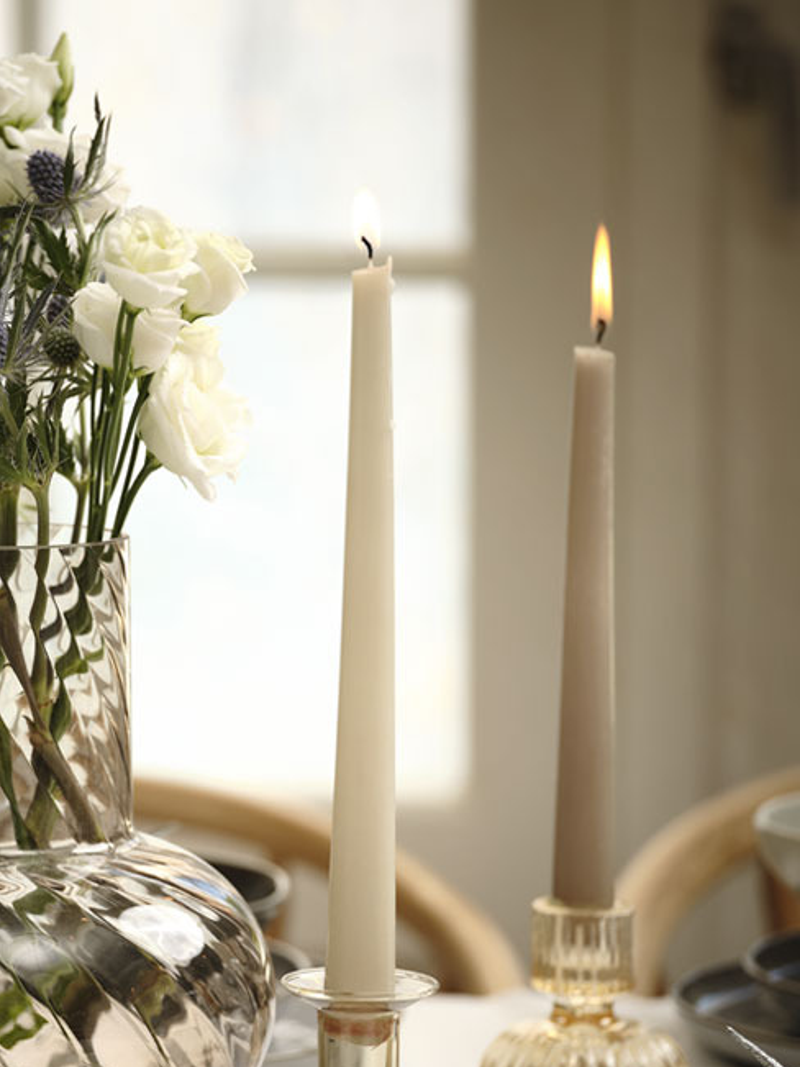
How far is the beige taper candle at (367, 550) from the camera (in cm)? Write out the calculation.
Endpoints: (362, 192), (362, 998)
Physical size ~ 24.9 cm
Size in the image = 998 - 192 = 806 px
Focal length ~ 3820 px
Depth = focal length * physical size / size in the image = 3820 * 24.9 / 806 = 118.0 cm
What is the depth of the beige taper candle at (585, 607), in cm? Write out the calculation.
Endpoints: (598, 229), (598, 908)
Physical size ~ 23.0 cm
Size in the image = 908 - 229 = 679 px
Depth = focal length * physical size / size in the image = 3820 * 23.0 / 679 = 129.4 cm
